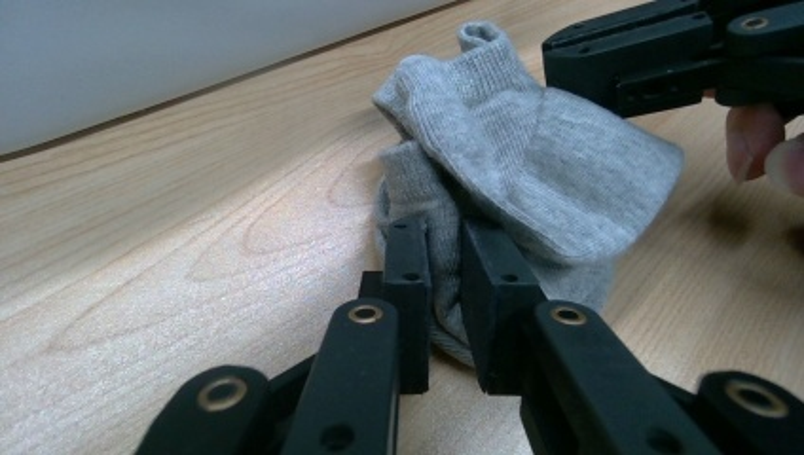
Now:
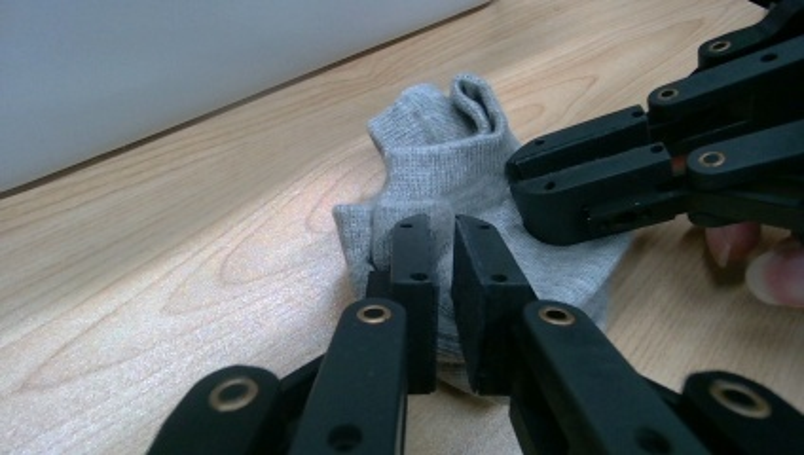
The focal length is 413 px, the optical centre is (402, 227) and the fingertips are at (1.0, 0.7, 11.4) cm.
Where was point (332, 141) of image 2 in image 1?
[352, 114]
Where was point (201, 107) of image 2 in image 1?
[215, 75]
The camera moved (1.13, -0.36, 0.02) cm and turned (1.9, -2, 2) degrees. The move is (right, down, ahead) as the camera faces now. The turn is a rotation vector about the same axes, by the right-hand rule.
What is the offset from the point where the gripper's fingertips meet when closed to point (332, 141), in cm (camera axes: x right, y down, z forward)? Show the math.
In image 1: (352, 114)
Lens distortion: small
With the camera's turn undone = (352, 114) rotated by (-1.9, 2, -2) degrees = (363, 131)
Shift in x = 363 - 332 = 31 px
Pixels from centre = 363 - 402 = -39 px
Depth = (focal length × move right - pixels from centre × move ahead) / shift = (413 × 1.13 - (-39) × 0.02) / 31 = (466.69 - (-0.78)) / 31 = 467.47 / 31 = 15.1 cm
Right of the camera = (x - centre x) × depth / focal length = (332 - 402) × 15.1 / 413 = -2.6 cm
Down from the camera = (y - centre y) × depth / focal length = (141 - 227) × 15.1 / 413 = -3.1 cm
From the fingertips = (right, down, depth) - fingertips = (-2.6, -3.1, 15.1) - (1.0, 0.7, 11.4) = (-3.6, -3.8, 3.7) cm
If I closed now, would that point be between the fingertips? no
